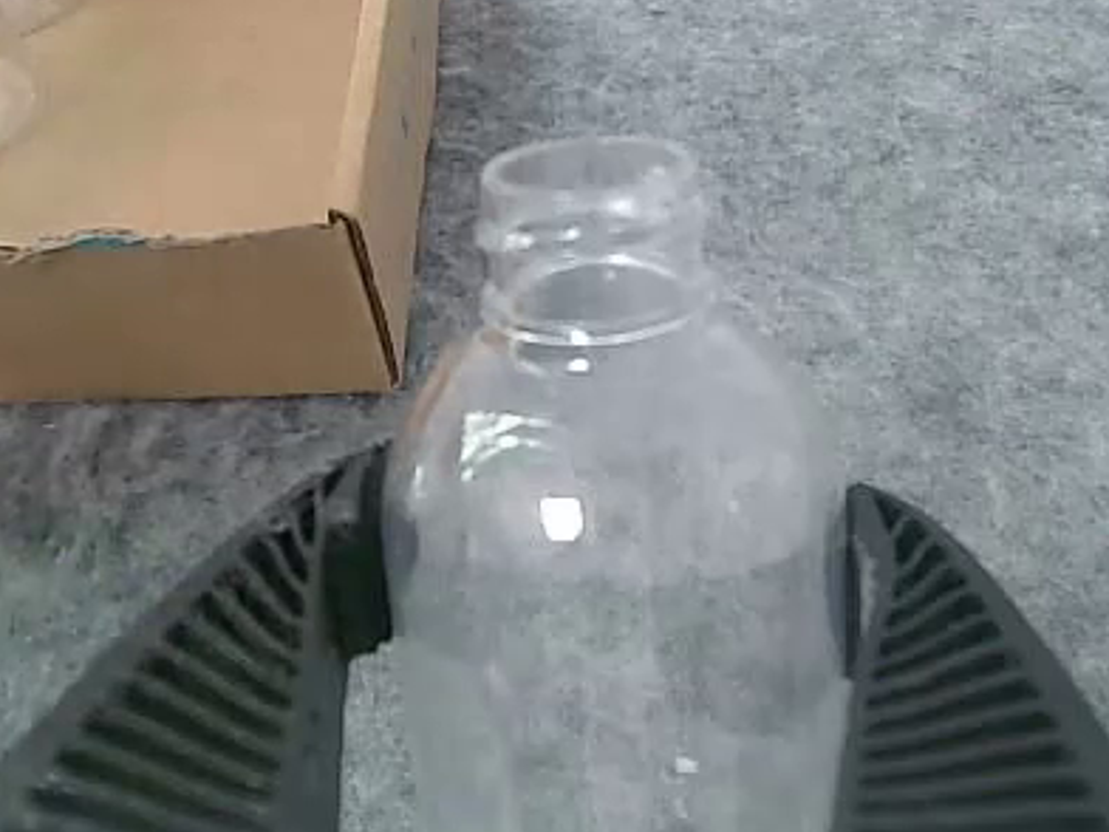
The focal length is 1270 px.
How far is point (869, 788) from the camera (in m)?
0.09
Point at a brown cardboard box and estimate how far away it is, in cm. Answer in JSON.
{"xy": [193, 140], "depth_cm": 30.8}
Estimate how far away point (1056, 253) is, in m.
0.27
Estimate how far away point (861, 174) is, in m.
0.28
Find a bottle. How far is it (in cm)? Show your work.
Location: (615, 499)
Edges: (386, 542), (830, 530)
Span in the image = √((830 - 386)² + (542 - 530)²) = 444 px
True span ≈ 4.3 cm
Depth = focal length × true span / span in the image = 1270 × 4.3 / 444 = 12.3 cm
